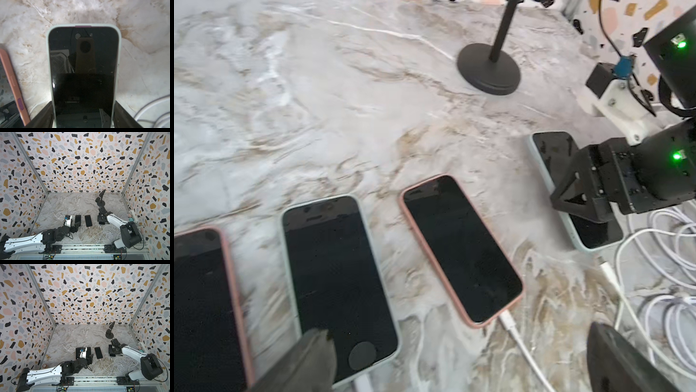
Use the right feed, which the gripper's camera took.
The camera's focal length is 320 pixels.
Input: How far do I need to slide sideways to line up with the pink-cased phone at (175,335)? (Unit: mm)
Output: left by 198
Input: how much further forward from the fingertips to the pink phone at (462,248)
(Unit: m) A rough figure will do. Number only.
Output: 0.19
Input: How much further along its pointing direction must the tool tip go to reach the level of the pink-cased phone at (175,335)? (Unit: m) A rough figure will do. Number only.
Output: 0.09
